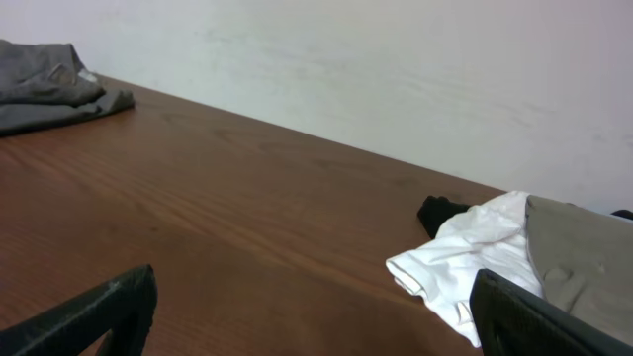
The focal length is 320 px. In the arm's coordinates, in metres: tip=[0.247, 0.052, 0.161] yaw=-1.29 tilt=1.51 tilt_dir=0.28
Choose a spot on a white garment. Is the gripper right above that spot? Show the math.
White garment: pixel (465, 258)
Where the gripper would land: below the image
Offset right in the image ≈ 0.182 m
Offset up in the image ≈ 0.198 m
Image right, in the arm's axes = (cos(yaw), sin(yaw)) = (cos(-1.29), sin(-1.29)) = (0.277, -0.961)
Image up, in the arm's axes = (-sin(yaw), cos(yaw)) = (0.961, 0.277)
Move = offset right × image right + offset up × image up = 0.182 × (0.277, -0.961) + 0.198 × (0.961, 0.277) = (0.241, -0.120) m
Target = tip + move = (0.247, 0.052) + (0.241, -0.120) = (0.488, -0.068) m
Distance to move = √(0.241² + (-0.120)²) = 0.269 m
Lined up (within 0.02 m)? 0.269 ≥ 0.02, so no
